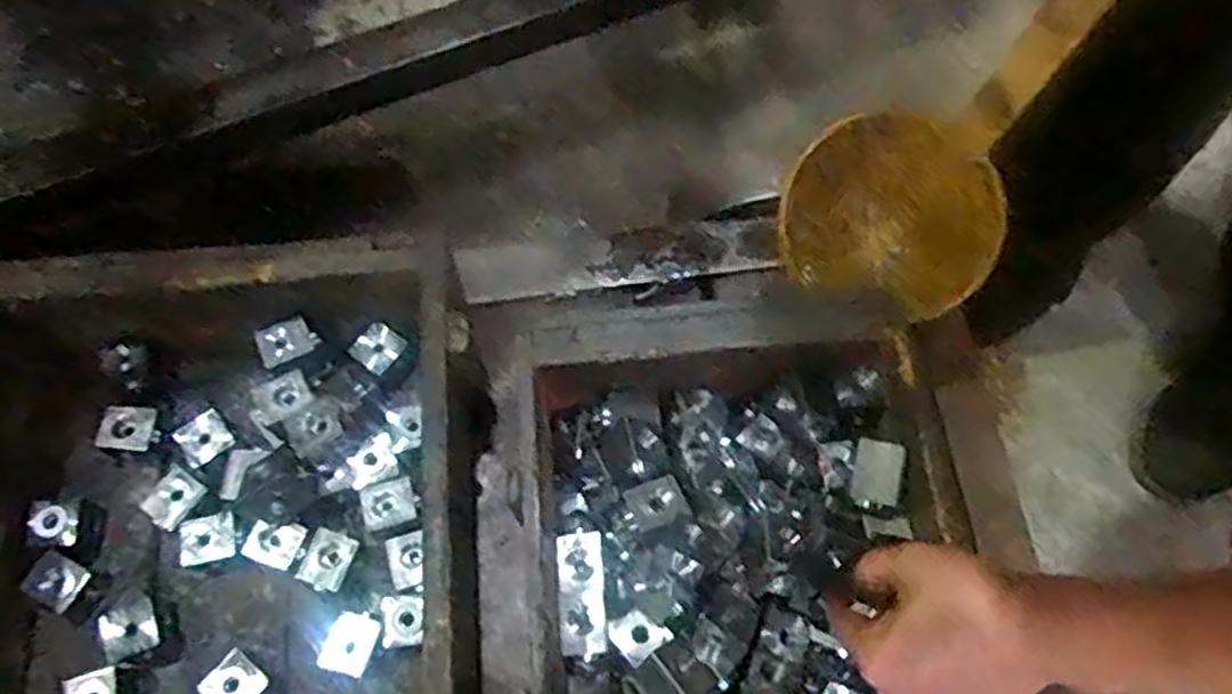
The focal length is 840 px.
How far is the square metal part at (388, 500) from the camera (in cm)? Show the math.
Opposite edges: (361, 513), (417, 497)
True size ~ 3.9 cm
Size in pixels = sqrt((417 - 361)**2 + (513 - 497)**2) = 58 px
Depth = focal length * true size / size in pixels = 840 * 3.9 / 58 = 56.5 cm
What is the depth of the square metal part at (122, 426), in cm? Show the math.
Opposite edges: (96, 431), (155, 431)
True size ~ 3.9 cm
Size in pixels = 155 - 96 = 59 px
Depth = focal length * true size / size in pixels = 840 * 3.9 / 59 = 55.5 cm
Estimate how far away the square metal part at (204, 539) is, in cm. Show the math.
Opposite edges: (179, 538), (235, 538)
True size ~ 3.6 cm
Size in pixels = 235 - 179 = 56 px
Depth = focal length * true size / size in pixels = 840 * 3.6 / 56 = 54.0 cm
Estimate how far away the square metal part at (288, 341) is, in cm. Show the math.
Opposite edges: (260, 358), (317, 334)
True size ~ 4.2 cm
Size in pixels = sqrt((317 - 260)**2 + (358 - 334)**2) = 62 px
Depth = focal length * true size / size in pixels = 840 * 4.2 / 62 = 56.9 cm
